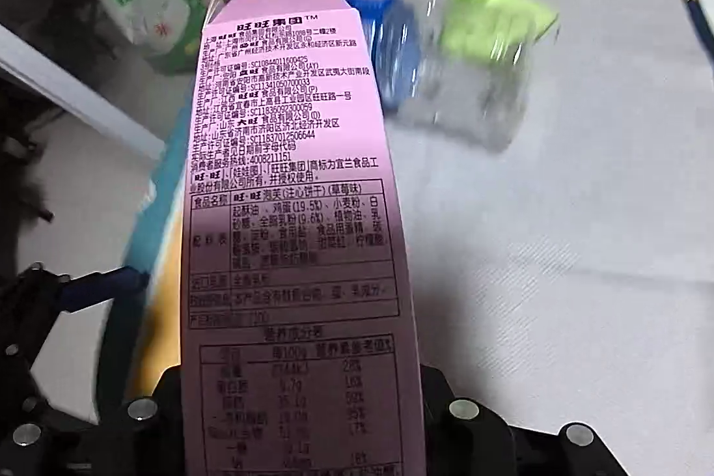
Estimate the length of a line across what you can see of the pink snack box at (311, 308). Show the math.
Physical span ≈ 4.7 cm
Endpoints: (180, 319), (411, 301)
Apparent span = √((411 - 180)² + (319 - 301)²) = 232 px
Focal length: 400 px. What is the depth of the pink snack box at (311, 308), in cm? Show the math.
Distance = focal length × physical span / apparent span = 400 × 4.7 / 232 = 8.1 cm
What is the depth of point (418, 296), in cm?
19.6
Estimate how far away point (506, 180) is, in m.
0.192
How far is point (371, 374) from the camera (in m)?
0.073
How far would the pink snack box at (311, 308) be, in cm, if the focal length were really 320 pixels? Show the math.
Distance = focal length × physical span / apparent span = 320 × 4.7 / 232 = 6.5 cm
